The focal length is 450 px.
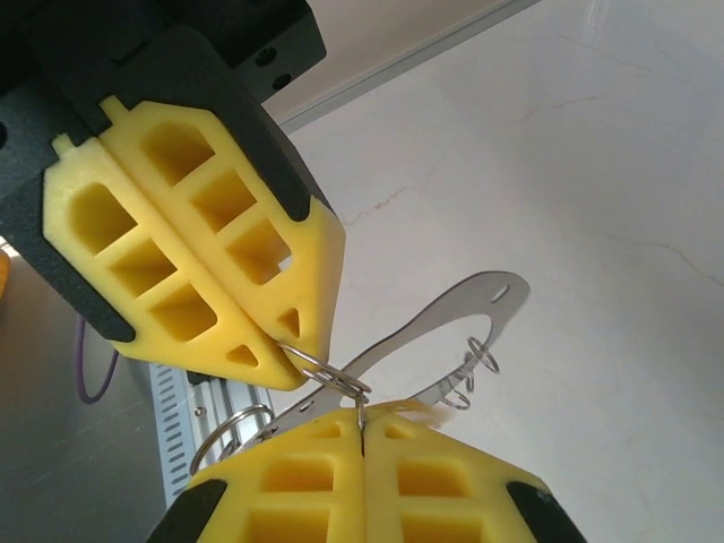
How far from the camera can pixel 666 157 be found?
45.7 centimetres

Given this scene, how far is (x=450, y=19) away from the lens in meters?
0.724

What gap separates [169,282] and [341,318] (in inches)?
15.41

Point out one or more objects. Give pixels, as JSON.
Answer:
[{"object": "keyring", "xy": [483, 355]}]

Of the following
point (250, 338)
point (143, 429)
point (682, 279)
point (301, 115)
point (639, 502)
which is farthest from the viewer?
point (301, 115)

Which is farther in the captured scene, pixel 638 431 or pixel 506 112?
pixel 506 112

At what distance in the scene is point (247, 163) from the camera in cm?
8.2

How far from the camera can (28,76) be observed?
0.080m

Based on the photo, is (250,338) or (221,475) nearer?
(221,475)

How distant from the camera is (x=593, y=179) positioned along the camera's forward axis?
469 millimetres

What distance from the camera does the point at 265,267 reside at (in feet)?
0.311

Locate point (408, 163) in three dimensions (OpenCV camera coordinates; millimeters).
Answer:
(61, -134, 553)

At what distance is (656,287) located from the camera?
39.8cm

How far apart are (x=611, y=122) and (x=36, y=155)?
1.838 ft

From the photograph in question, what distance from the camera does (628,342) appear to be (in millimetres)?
383

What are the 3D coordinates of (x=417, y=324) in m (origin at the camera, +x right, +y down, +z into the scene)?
(0.058, 0.052, 0.445)

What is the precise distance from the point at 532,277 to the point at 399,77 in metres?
0.368

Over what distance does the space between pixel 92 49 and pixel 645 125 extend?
557 mm
